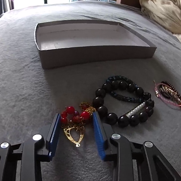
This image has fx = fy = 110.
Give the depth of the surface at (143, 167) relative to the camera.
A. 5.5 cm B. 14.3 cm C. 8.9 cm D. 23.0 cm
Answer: A. 5.5 cm
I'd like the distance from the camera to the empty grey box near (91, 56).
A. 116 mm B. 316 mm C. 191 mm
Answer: C. 191 mm
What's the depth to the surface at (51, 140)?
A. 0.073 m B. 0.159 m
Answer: A. 0.073 m
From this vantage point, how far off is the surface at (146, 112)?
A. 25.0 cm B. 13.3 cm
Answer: B. 13.3 cm
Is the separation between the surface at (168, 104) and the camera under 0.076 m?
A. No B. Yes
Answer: A. No
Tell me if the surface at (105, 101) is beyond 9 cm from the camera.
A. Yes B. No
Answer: A. Yes
